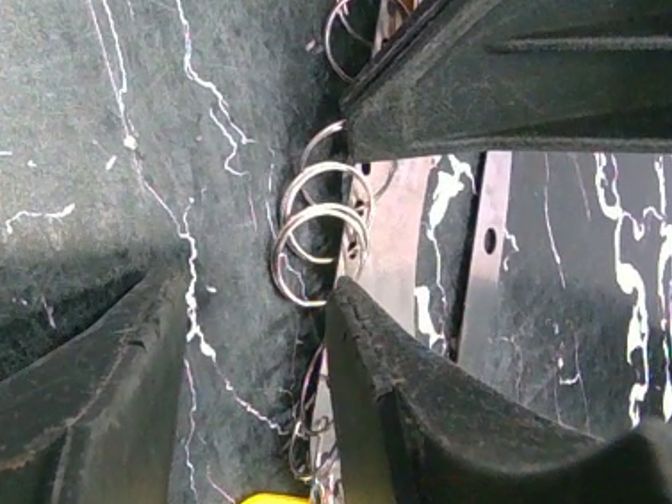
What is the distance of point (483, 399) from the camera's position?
0.089 metres

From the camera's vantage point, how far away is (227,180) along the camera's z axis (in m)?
0.159

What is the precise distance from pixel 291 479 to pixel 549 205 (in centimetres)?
13.9

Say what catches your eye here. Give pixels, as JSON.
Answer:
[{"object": "keyring", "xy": [311, 410]}]

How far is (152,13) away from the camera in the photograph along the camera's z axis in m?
0.140

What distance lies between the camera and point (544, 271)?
0.274m

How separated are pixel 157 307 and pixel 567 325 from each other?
20.4cm

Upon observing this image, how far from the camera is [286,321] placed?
6.96 inches

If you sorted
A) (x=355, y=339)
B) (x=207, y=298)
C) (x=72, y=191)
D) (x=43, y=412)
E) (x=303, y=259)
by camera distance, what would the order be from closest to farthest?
(x=43, y=412) < (x=355, y=339) < (x=72, y=191) < (x=207, y=298) < (x=303, y=259)

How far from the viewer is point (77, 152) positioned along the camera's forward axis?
0.132 metres

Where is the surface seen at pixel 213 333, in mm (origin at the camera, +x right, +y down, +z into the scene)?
(-26, 17, 160)

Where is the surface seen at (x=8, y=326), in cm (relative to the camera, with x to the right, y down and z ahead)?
(-5.5, 1.3, 12.5)

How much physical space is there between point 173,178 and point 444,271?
3.96 inches

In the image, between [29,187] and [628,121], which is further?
[628,121]

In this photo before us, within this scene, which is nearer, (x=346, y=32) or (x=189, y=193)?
(x=189, y=193)

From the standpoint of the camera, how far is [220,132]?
15.6 cm

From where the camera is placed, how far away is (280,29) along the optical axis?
6.56 inches
